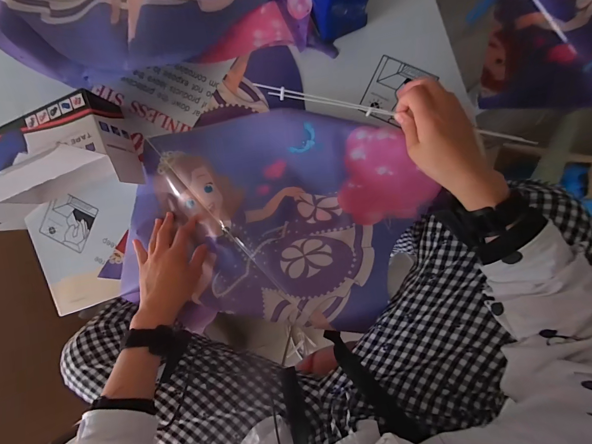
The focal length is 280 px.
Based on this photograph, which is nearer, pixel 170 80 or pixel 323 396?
pixel 323 396

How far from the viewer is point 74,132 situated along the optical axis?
41.8 centimetres

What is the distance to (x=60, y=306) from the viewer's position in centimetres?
51.6

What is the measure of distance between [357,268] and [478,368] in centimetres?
20.1

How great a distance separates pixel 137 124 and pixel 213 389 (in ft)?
1.48

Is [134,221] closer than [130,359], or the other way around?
[130,359]

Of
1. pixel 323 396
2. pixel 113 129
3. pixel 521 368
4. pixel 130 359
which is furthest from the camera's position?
pixel 113 129

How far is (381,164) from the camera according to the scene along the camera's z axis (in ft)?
1.39

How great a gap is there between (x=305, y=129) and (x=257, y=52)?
155mm

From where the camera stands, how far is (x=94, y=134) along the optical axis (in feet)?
1.37

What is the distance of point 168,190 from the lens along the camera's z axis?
1.593ft

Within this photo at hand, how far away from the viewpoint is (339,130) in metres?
0.42

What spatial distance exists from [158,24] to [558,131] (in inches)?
37.58

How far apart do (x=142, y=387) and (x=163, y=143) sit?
0.36 m

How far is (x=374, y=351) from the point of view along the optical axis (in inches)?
15.78

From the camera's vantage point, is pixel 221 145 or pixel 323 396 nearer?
pixel 323 396

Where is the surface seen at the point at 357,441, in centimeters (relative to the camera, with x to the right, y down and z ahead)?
(7.4, 26.5, 34.1)

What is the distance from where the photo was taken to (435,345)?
0.37 m

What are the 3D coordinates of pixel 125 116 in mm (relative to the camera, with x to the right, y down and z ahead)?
(-295, -182, 487)

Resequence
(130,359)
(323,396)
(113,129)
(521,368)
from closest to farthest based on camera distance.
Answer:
(521,368), (130,359), (323,396), (113,129)

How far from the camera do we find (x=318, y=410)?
401mm

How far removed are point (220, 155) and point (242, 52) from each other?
0.570ft

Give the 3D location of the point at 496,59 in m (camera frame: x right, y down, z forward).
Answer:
(0.402, -0.326, 0.565)
